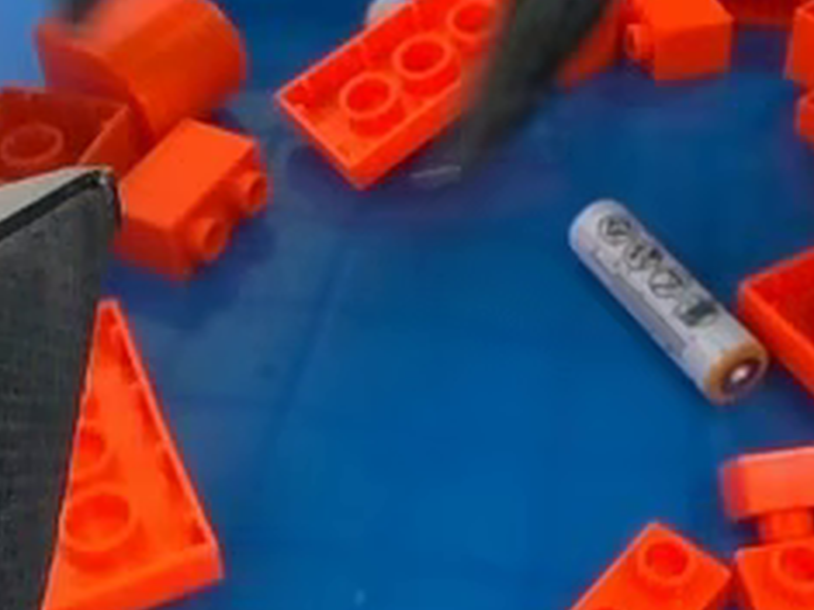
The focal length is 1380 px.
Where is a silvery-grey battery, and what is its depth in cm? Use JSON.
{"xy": [635, 265], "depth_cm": 25.8}
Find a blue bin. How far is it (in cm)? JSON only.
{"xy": [427, 428], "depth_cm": 24.4}
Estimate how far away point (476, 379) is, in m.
0.253
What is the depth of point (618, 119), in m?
0.313
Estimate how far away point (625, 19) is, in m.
0.331
